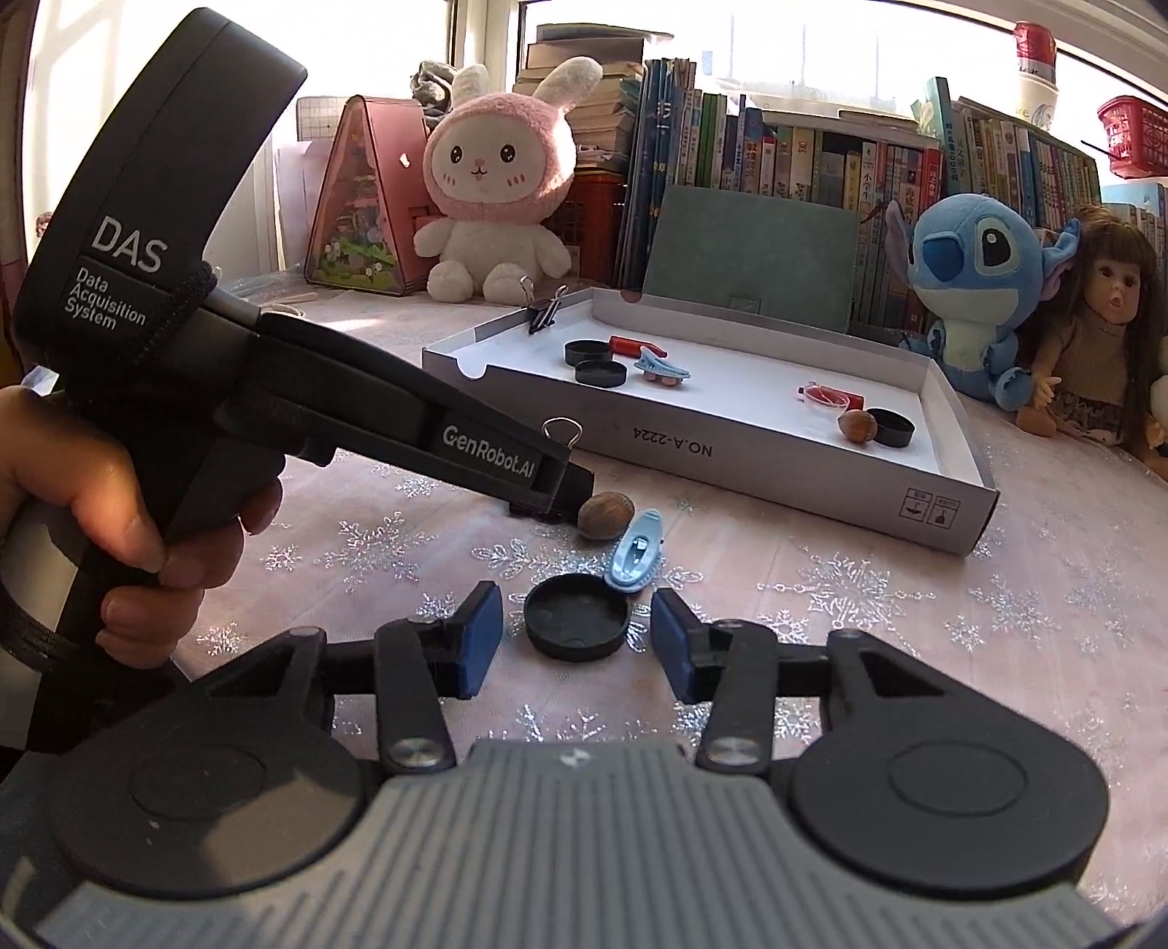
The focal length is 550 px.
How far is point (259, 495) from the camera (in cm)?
12.5
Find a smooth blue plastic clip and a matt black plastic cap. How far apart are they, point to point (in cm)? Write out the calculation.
Smooth blue plastic clip: at (637, 559), depth ~ 18.2 cm
Matt black plastic cap: at (577, 617), depth ~ 16.7 cm
Difference in the image plane ~ 2.6 cm
Depth difference = 18.2 - 16.7 = 1.5 cm
Total distance = sqrt(difference in the image plane**2 + depth difference**2) = sqrt(2.6**2 + 1.5**2) = 3.0 cm
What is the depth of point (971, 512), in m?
0.189
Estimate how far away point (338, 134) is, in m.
0.518
